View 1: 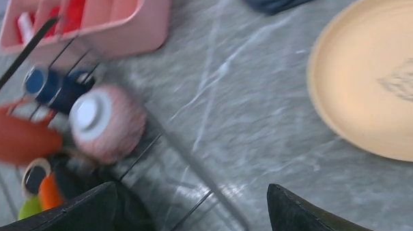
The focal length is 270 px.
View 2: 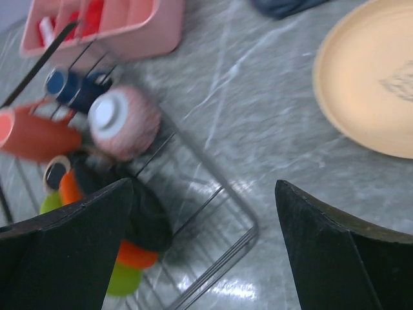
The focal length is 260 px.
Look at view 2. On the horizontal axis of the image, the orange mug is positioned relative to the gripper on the left.
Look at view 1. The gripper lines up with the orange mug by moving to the left.
